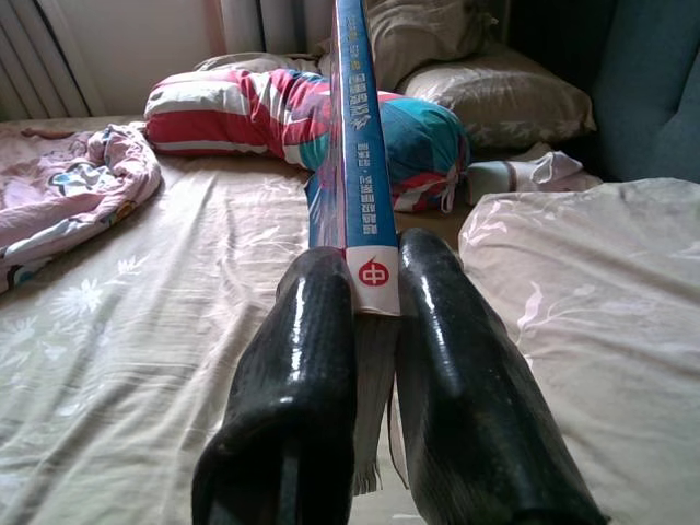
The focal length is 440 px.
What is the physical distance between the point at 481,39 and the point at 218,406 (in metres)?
1.012

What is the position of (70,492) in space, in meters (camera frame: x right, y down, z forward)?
(-0.288, 0.244, 0.453)

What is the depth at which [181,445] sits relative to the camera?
49.2 cm

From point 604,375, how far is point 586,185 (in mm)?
554

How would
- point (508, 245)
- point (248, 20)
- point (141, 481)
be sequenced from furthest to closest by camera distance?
1. point (248, 20)
2. point (508, 245)
3. point (141, 481)

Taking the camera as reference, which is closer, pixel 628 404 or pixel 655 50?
pixel 628 404

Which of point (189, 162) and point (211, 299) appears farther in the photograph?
point (189, 162)

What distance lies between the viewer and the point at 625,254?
53.8cm

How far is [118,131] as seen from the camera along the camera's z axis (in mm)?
1085

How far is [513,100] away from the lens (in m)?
0.939

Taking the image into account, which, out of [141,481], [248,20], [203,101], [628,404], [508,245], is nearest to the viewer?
[628,404]

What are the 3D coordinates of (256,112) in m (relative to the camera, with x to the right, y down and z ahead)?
(-0.208, -0.340, 1.004)

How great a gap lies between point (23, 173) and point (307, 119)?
2.389 ft

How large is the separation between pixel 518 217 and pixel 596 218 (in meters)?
0.105

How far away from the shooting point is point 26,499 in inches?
17.67

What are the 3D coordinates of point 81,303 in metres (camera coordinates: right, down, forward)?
(-0.432, 0.073, 0.708)

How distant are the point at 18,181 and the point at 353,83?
46.61 inches

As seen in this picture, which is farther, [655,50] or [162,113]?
[162,113]

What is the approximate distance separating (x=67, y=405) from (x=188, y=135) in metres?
0.734

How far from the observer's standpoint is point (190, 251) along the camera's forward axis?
811 mm

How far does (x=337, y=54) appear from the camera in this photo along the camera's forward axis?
0.521ft

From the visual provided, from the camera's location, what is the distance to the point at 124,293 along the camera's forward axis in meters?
0.722

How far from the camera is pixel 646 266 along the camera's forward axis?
1.684ft
